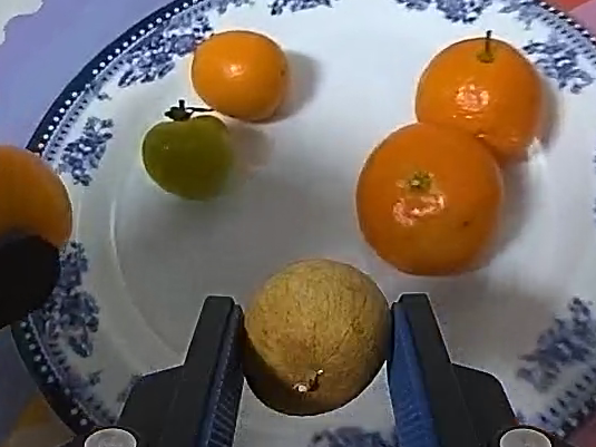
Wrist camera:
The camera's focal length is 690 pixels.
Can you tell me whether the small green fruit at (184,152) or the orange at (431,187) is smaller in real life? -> The small green fruit.
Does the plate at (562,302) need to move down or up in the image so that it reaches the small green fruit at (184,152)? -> Up.
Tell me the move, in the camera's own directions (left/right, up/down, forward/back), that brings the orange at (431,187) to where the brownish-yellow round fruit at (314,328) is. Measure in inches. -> Left by 1.2 inches, down by 0.7 inches and back by 2.6 inches.
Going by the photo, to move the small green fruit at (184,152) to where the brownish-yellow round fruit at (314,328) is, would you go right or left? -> Right.
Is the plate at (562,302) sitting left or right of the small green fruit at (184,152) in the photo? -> Right.
